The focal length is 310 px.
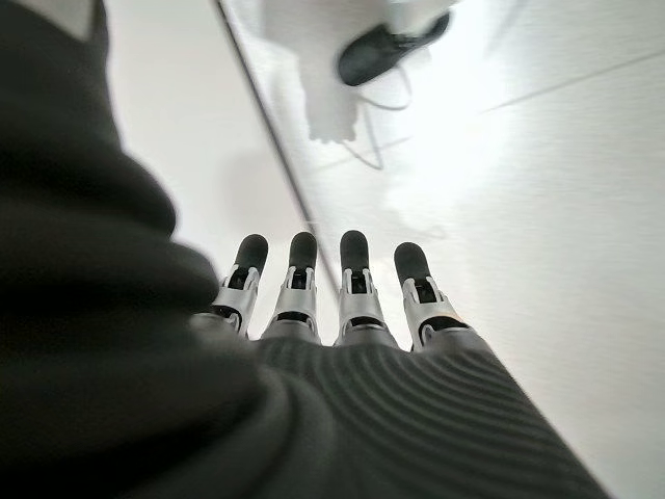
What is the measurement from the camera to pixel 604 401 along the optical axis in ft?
1.431

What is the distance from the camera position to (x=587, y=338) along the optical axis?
1.434 feet

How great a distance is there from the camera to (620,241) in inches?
15.06

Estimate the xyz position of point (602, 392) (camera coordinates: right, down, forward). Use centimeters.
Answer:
(43.7, 20.8, 43.6)

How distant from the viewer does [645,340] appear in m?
0.383

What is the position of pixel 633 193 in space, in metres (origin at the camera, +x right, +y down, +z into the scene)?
(0.401, -0.070, 0.362)

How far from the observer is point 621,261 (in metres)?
0.386

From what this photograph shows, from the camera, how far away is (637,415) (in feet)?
1.343

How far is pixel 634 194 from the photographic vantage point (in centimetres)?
36.2

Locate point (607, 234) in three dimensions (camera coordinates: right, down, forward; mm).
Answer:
(395, -22, 391)

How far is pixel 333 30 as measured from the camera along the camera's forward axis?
1.403 feet

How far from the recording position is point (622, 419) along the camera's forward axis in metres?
0.421

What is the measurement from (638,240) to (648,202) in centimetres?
4.8
